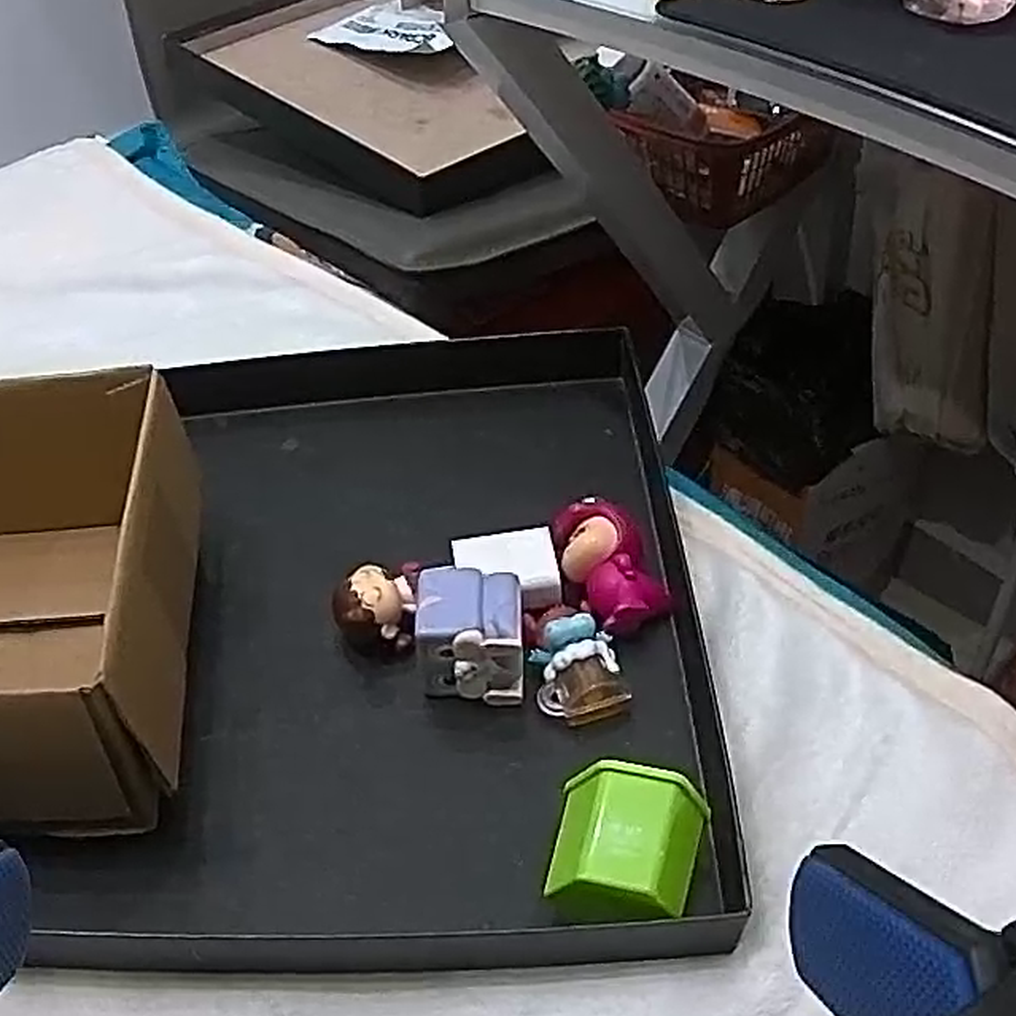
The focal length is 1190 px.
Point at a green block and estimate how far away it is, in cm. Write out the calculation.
Location: (632, 825)
Edge pixels: (611, 919), (644, 765)
Apparent size = √((644 - 611)² + (919 - 765)²) = 157 px
Actual size ≈ 5.7 cm
Distance from the camera = focal length · actual size / apparent size = 1190 · 5.7 / 157 = 43.2 cm
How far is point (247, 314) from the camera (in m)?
0.759
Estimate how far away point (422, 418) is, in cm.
64.9
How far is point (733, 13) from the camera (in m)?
0.493
